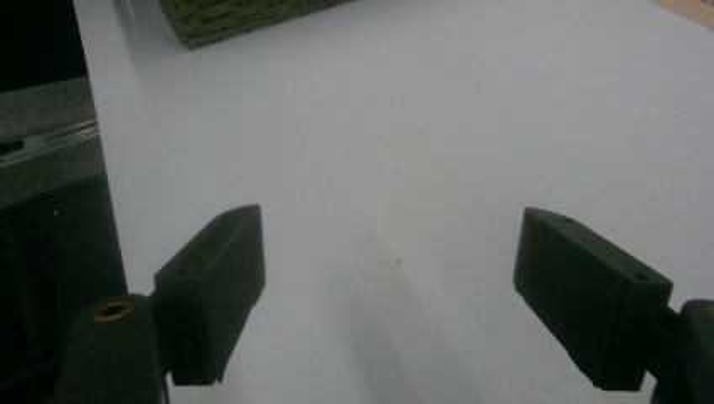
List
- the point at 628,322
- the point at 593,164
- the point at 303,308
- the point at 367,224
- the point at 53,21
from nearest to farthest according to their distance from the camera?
the point at 628,322
the point at 303,308
the point at 367,224
the point at 593,164
the point at 53,21

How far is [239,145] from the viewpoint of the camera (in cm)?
25.2

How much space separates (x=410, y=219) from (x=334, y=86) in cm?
13.4

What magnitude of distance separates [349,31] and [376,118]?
119 mm

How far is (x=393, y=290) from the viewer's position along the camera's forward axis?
0.623 ft

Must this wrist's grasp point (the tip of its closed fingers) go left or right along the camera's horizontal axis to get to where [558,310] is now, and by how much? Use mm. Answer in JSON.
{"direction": "right", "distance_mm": 37}

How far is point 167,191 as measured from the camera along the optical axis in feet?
0.754

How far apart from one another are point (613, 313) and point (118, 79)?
0.355 m

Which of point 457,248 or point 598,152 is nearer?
point 457,248

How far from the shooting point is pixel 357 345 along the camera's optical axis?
174 mm

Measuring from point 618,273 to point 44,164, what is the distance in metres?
1.483

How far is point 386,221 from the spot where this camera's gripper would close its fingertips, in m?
0.102

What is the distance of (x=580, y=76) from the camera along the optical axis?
0.955 ft

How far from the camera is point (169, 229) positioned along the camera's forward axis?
21.3 centimetres

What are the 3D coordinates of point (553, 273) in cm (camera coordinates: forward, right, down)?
(8.4, 4.5, 1.7)

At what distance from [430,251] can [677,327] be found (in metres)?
0.140

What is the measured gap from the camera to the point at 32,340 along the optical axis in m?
0.221

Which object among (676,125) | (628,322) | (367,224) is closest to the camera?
(628,322)

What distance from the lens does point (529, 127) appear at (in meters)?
0.258

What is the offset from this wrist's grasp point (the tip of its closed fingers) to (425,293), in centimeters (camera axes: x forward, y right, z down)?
(7.6, 2.7, 4.1)

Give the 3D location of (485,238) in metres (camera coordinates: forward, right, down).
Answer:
(0.206, 0.073, 0.020)

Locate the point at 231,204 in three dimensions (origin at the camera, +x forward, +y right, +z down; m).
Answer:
(0.223, -0.076, 0.002)

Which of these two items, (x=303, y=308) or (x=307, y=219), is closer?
(x=303, y=308)

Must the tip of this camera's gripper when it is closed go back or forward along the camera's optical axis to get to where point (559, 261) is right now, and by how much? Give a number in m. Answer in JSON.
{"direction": "back", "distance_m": 0.030}

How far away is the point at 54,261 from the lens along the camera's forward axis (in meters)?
0.260

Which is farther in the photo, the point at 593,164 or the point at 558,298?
the point at 593,164

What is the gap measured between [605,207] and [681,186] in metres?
0.055
